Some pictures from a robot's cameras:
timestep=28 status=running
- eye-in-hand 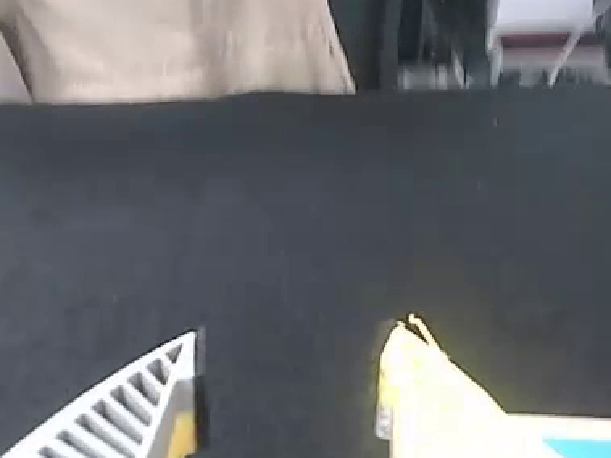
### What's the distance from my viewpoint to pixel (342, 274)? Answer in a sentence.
It's about 16.0 inches away.

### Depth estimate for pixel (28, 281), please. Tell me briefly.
Depth: 16.1 inches.

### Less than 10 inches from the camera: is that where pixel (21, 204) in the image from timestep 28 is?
Nope.

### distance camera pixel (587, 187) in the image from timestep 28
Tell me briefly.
17.8 inches, roughly.

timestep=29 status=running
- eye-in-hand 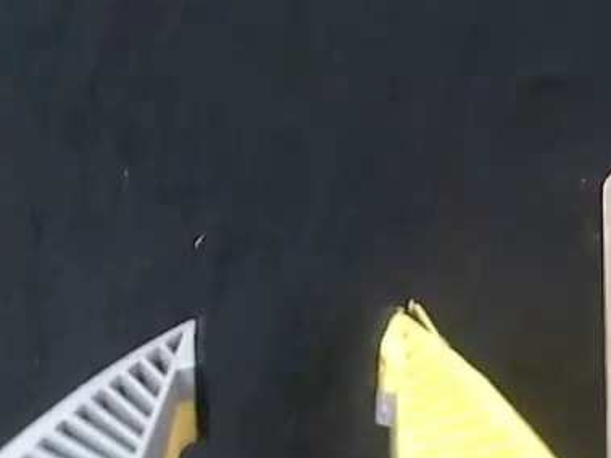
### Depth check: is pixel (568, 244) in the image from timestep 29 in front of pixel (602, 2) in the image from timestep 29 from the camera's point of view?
Yep.

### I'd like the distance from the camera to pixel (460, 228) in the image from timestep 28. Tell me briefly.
Roughly 17.0 inches.

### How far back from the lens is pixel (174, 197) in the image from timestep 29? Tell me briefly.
7.4 inches from the camera.

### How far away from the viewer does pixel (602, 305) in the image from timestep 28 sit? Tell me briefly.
Close to 15.2 inches.

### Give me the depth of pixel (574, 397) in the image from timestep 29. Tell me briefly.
Estimated at 7.1 inches.

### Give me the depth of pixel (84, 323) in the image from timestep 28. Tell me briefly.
Roughly 15.1 inches from the viewpoint.

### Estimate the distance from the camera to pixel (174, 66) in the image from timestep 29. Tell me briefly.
8.1 inches from the camera.

